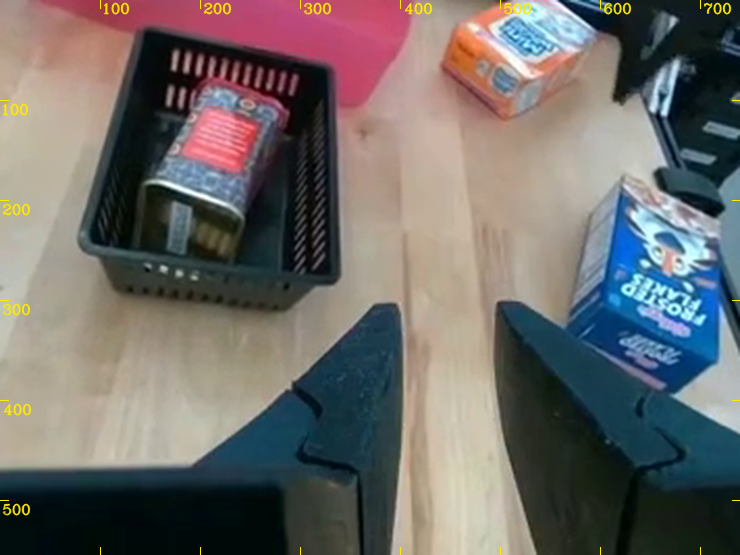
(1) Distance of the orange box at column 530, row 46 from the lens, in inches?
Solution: 19.8 in
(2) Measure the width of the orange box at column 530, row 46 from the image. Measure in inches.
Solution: 3.2 in
